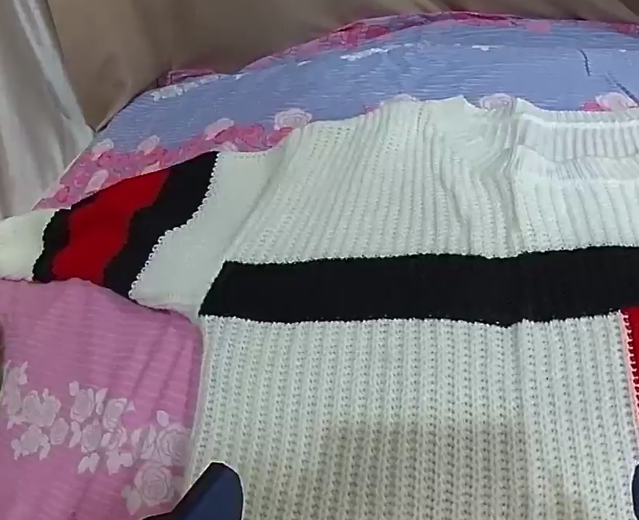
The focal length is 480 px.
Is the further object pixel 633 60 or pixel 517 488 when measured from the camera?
pixel 633 60

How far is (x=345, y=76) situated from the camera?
485 mm

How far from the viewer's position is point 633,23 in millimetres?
464

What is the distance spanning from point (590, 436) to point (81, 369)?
325mm

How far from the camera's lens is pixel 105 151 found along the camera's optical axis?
1.846 ft

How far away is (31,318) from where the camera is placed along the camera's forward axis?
0.38 meters

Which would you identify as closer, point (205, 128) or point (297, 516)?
point (297, 516)

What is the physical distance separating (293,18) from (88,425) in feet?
1.82

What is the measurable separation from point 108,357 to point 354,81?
0.34 metres

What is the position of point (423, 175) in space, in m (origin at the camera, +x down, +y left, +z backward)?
(-0.058, -0.069, -0.320)

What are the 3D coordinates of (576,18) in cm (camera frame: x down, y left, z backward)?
(-32.2, -30.2, -49.7)

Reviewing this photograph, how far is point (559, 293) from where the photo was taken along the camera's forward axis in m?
0.23

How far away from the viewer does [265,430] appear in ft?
0.74

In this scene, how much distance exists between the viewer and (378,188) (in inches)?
12.71

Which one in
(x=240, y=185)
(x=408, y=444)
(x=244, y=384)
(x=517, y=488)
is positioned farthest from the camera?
(x=240, y=185)

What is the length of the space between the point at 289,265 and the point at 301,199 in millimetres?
63

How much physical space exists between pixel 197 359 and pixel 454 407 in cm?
15.5

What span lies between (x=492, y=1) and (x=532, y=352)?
19.98 inches

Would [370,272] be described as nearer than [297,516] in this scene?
No

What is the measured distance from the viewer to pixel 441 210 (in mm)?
292

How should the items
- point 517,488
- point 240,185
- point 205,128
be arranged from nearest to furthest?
point 517,488
point 240,185
point 205,128

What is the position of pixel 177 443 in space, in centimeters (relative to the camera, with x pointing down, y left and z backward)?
(9.7, 8.3, -24.7)

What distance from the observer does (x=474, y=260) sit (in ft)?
0.85
